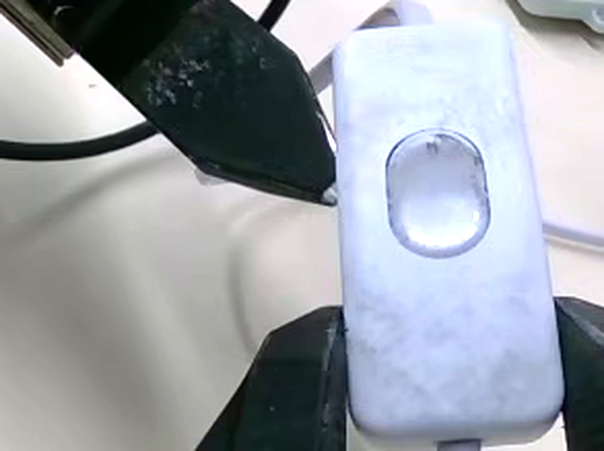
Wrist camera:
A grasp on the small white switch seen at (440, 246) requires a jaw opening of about 0.5 inches.
